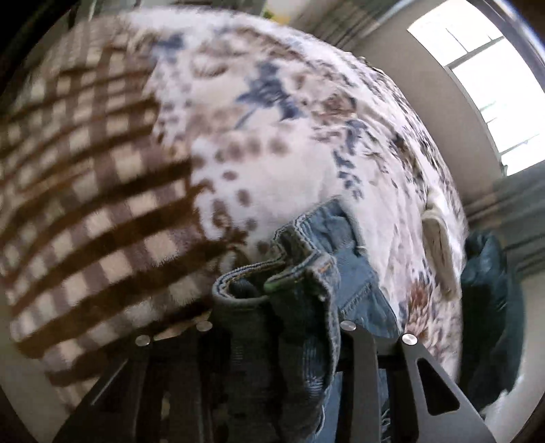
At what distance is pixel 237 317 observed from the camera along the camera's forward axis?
0.078m

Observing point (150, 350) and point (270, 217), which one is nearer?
point (150, 350)

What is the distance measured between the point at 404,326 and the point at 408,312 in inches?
1.08

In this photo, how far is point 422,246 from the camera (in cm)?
35.1

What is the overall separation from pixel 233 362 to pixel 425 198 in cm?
57.6

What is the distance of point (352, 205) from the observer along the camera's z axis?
0.743 feet

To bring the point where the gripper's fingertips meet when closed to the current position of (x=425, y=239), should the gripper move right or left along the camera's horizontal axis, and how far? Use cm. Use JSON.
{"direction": "right", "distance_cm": 34.8}

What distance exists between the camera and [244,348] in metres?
0.075

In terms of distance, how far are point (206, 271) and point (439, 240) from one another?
0.507 m

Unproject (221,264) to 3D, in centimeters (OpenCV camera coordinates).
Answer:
(-3.5, 1.8, 13.4)

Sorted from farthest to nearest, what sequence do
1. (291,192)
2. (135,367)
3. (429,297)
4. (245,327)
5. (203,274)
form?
(429,297) > (291,192) > (203,274) > (245,327) > (135,367)

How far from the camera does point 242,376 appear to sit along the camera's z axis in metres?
0.069

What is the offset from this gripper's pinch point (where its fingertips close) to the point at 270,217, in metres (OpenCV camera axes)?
(-0.003, -0.050, 0.033)

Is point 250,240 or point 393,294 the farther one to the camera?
point 393,294

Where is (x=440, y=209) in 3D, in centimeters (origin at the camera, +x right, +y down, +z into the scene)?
(39.8, -6.8, 38.2)

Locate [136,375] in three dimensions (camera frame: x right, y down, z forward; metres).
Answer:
(-0.046, 0.045, 0.046)

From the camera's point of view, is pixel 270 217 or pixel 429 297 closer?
pixel 270 217

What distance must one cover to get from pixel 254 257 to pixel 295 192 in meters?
0.073

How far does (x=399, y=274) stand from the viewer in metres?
0.258

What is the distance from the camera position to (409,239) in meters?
0.311

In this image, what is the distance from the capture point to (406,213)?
327 mm

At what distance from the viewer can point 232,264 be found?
0.452 ft

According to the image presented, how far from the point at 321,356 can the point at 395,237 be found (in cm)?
26.8

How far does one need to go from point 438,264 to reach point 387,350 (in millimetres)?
493

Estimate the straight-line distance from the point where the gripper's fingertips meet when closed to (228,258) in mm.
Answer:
38

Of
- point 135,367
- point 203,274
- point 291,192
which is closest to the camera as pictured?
point 135,367

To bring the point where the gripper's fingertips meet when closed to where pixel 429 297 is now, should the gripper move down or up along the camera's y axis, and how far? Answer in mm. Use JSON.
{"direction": "down", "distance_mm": 86}
